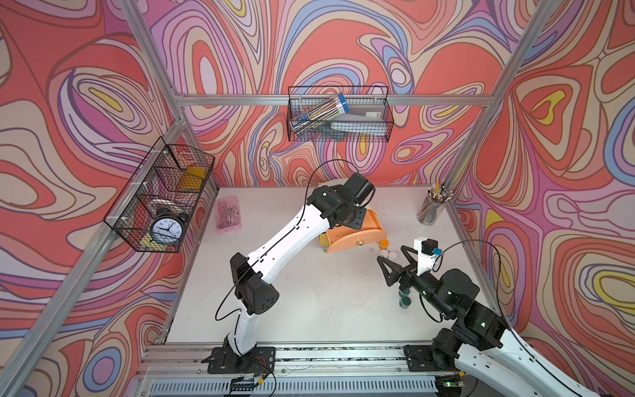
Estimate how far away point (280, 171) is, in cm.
119.7
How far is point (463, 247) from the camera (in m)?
1.01
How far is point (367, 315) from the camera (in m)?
0.84
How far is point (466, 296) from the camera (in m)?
0.49
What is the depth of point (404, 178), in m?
1.24
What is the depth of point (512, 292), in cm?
84.6
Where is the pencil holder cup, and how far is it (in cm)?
(437, 196), 96.9 cm
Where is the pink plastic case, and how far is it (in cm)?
(227, 215), 109.1 cm
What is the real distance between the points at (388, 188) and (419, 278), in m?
0.71
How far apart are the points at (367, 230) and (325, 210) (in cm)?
29.3
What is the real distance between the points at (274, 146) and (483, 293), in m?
1.02
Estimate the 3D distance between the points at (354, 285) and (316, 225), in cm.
50.5
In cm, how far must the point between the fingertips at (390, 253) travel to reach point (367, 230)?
10.1
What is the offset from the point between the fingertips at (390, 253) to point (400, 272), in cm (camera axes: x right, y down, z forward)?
-0.5, 2.8, -10.2
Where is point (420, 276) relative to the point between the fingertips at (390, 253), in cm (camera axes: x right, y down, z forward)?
5.0, 4.2, -9.1
